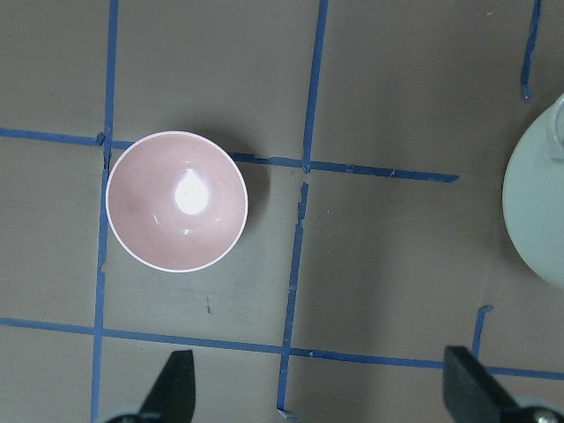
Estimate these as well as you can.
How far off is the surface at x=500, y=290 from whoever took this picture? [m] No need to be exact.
~0.51 metres

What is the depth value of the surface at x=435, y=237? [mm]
~502 millimetres

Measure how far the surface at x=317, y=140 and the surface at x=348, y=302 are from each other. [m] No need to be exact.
~0.21 metres

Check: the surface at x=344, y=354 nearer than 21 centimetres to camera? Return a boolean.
False

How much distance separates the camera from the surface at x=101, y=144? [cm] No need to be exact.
~49 centimetres

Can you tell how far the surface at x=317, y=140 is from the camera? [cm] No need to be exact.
~49 centimetres

